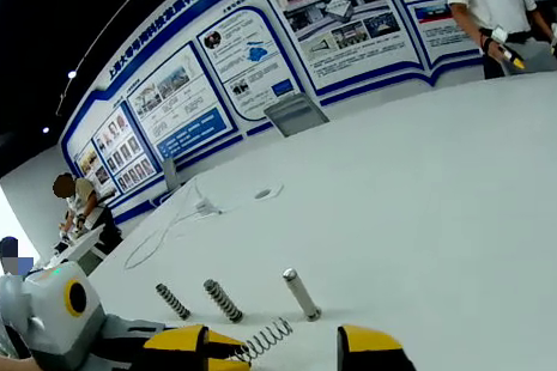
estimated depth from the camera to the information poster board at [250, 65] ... 1.995 metres.
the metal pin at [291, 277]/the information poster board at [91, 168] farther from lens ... The information poster board.
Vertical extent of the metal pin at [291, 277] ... 0.058 metres.
